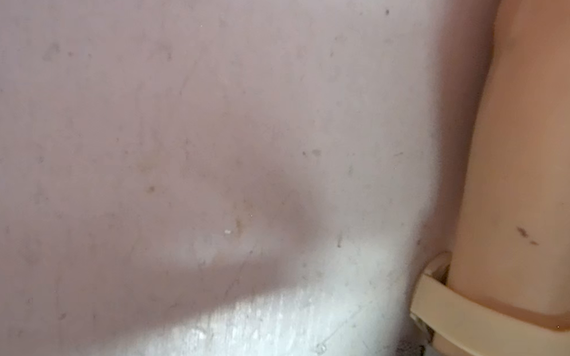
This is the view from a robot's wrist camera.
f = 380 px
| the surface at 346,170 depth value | 119 mm. |
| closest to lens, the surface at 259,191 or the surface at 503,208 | The surface at 259,191. |
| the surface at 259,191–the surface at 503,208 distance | 78 mm. |
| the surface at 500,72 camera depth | 128 mm. |
